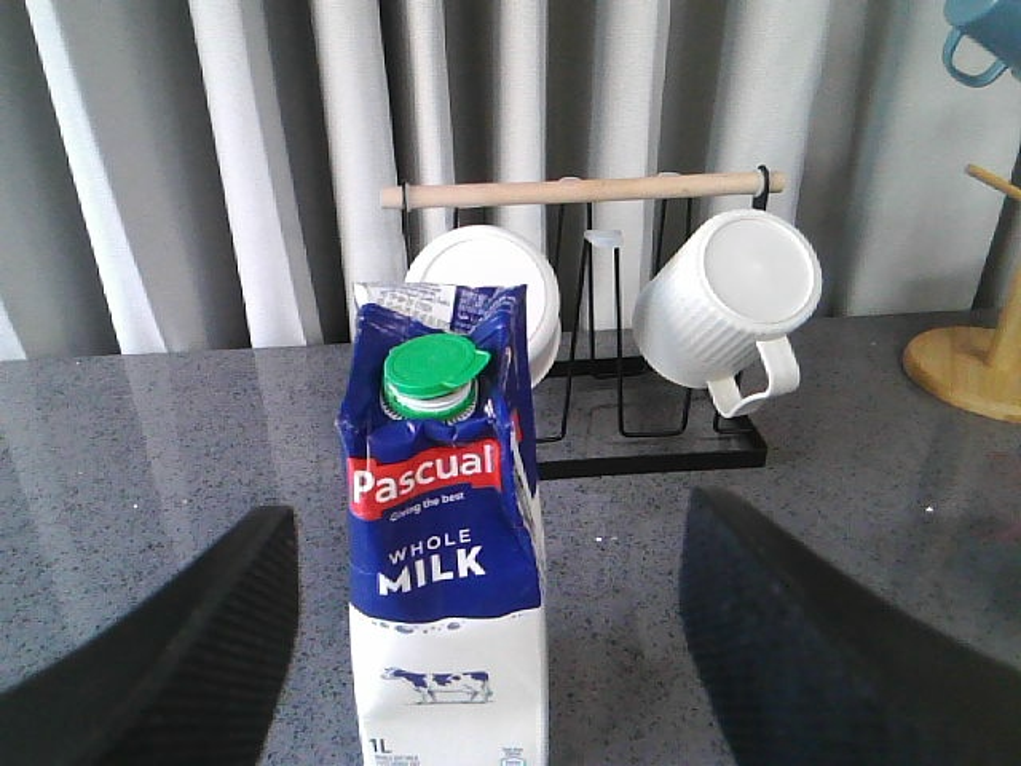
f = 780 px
**Question:** Tap the green cap at <431, 366> on its left side, camera view. Does the green cap at <431, 366> end up closer or farther, relative to the cup?
**Answer:** closer

**Question:** To push the green cap at <431, 366> closer to the cup, which way in the camera image should the gripper shove it, right or left?
**Answer:** right

**Question:** Which of the cup or the green cap at <431, 366> could a straight wire from the camera reach only using the longer length?
**Answer:** the cup

